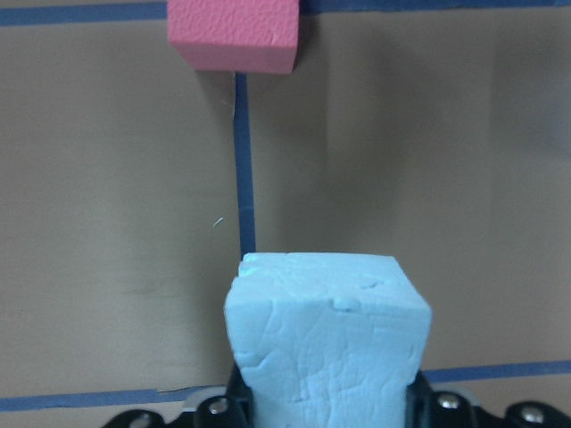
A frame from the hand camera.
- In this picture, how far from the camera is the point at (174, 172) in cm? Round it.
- around 26 cm
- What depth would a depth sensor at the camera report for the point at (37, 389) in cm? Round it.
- around 28 cm
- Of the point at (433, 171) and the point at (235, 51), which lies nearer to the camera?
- the point at (235, 51)
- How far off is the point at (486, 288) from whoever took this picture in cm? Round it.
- around 28 cm
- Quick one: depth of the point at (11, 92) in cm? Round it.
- around 25 cm
